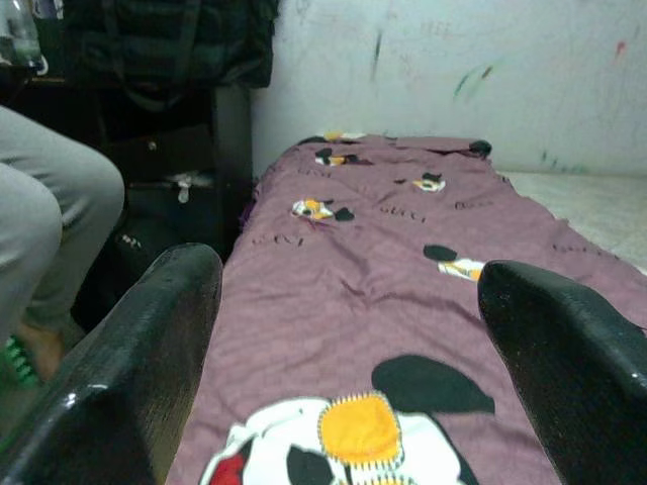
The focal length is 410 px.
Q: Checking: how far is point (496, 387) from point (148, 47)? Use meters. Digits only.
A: 0.952
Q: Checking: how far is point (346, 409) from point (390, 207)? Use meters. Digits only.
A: 0.565
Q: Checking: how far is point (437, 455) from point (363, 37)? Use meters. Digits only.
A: 1.232
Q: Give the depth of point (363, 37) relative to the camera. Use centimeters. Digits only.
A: 125.9
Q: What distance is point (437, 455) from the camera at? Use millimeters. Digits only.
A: 306
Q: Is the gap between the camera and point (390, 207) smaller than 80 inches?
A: yes
